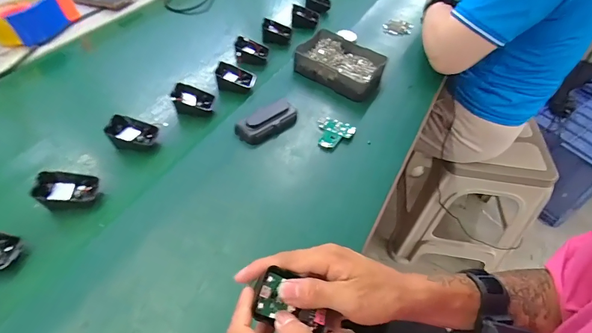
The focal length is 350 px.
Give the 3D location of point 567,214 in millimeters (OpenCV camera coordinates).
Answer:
(1051, 183, 1268)

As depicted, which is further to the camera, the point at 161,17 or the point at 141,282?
the point at 161,17

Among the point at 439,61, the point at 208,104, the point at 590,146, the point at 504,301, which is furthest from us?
the point at 590,146

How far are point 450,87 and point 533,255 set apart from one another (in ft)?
3.042

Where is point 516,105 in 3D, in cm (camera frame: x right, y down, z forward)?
(49.1, -13.7, 73.5)

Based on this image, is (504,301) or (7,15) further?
(7,15)

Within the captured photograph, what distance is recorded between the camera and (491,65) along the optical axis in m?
0.703

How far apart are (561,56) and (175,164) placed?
0.754 metres

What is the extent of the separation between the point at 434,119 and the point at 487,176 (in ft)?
0.779

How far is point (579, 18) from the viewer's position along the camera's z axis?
59.0 cm

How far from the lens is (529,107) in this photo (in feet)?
2.417

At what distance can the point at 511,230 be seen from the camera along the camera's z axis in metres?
1.040

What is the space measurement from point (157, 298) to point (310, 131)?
0.335 metres

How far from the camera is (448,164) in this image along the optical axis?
2.951ft

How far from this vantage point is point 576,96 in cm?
134.8

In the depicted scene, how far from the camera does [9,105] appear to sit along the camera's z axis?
672 millimetres

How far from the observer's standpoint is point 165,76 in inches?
37.28

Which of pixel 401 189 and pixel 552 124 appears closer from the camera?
pixel 401 189

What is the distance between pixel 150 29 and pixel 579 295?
3.163ft

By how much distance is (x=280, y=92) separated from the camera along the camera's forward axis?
0.655 m

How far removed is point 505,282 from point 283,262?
235 mm

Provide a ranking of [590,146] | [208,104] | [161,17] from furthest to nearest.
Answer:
[590,146] → [161,17] → [208,104]

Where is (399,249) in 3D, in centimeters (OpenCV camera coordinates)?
(36.8, 29.2, 119.5)
